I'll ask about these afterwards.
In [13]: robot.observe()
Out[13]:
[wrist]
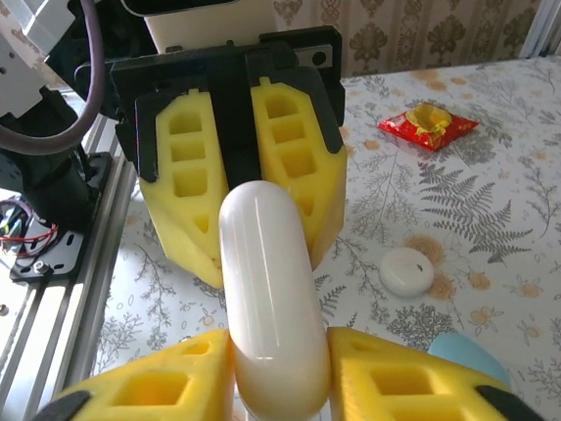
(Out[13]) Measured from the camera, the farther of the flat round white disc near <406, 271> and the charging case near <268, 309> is the flat round white disc.
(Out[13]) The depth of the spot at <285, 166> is twelve centimetres.
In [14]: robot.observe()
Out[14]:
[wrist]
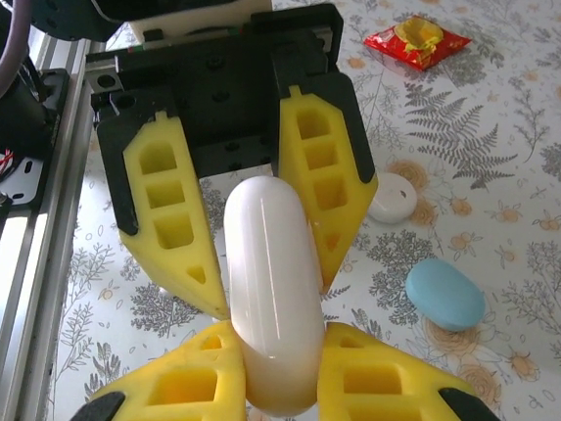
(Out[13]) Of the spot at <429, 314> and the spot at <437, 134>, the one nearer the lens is the spot at <429, 314>.
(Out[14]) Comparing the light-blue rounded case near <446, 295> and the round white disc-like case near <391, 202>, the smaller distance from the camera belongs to the light-blue rounded case.
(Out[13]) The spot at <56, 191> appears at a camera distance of forty centimetres.
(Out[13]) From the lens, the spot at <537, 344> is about thirty-two centimetres away.
